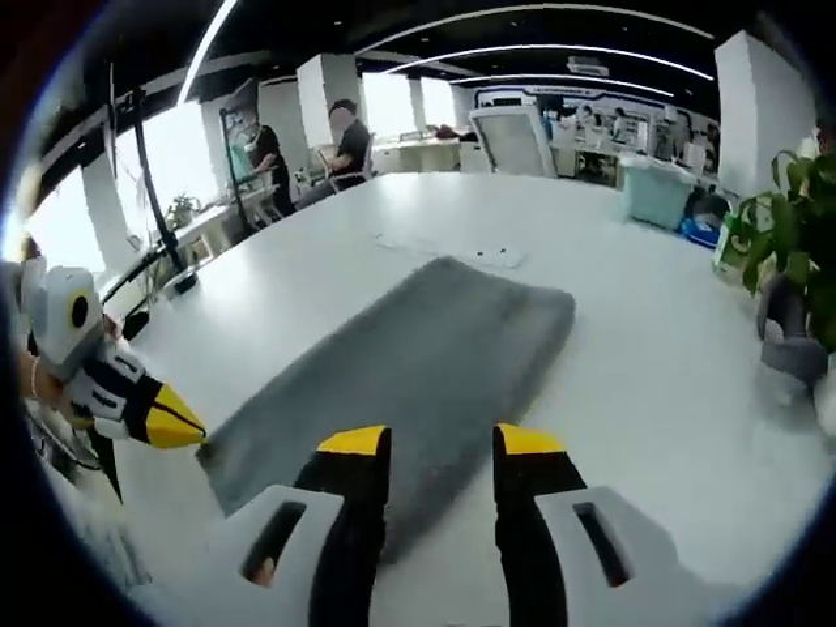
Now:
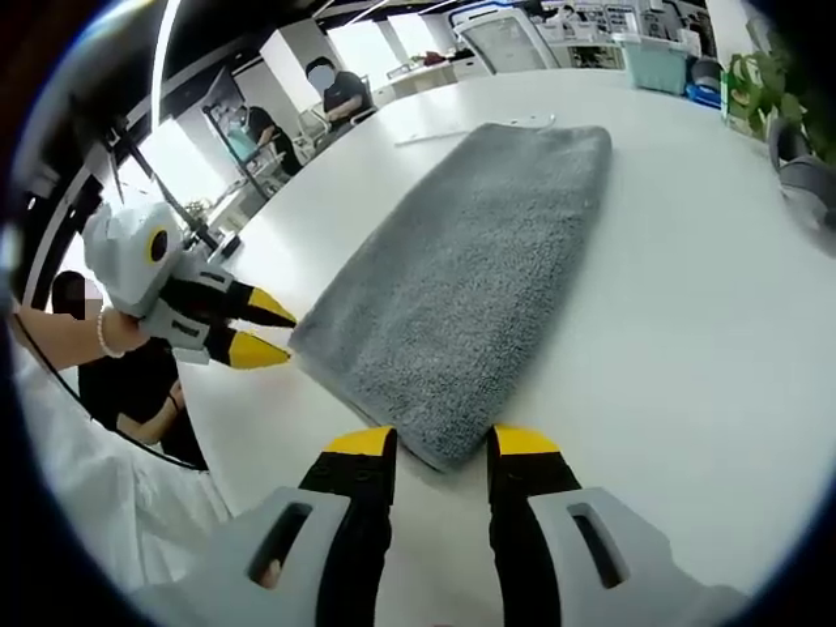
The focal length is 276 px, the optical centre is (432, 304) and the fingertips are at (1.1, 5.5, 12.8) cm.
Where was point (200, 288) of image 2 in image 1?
[114, 372]
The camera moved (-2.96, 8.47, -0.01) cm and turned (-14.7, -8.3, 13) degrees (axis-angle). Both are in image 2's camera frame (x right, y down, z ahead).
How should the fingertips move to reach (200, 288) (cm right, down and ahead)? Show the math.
Match in image 1: (114, 372)
Lens distortion: too large to triangulate
Estimated depth: about 17.0 cm
Right of the camera: about -19.4 cm
Down from the camera: about -1.4 cm
From the fingertips = (right, down, depth) - fingertips = (-19.4, -1.4, 17.0) - (1.1, 5.5, 12.8) = (-20.5, -6.9, 4.2) cm
Between the fingers? no
